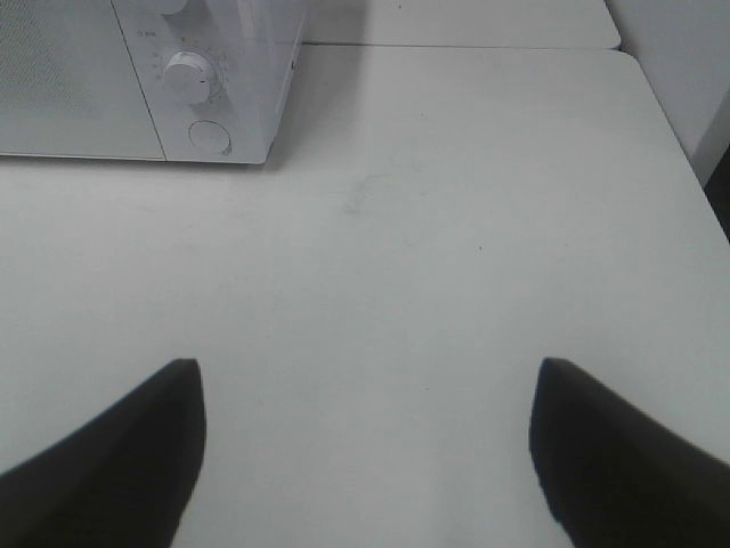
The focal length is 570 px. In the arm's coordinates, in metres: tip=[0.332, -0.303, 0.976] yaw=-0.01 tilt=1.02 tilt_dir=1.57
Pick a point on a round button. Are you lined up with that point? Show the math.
Round button: pixel (209, 136)
Going straight down, the gripper lands: below the image
Error right in the image ≈ -0.130 m
Error up in the image ≈ 0.339 m
Image right, in the arm's axes = (cos(yaw), sin(yaw)) = (cos(-0.01), sin(-0.01)) = (1.000, -0.010)
Image up, in the arm's axes = (-sin(yaw), cos(yaw)) = (0.010, 1.000)
Move = error right × image right + error up × image up = -0.130 × (1.000, -0.010) + 0.339 × (0.010, 1.000) = (-0.127, 0.340) m
Target = tip + move = (0.332, -0.303) + (-0.127, 0.340) = (0.205, 0.037) m
Distance to move = √((-0.127)² + 0.340²) = 0.363 m
Lined up (within 0.02 m)? 0.363 ≥ 0.02, so no
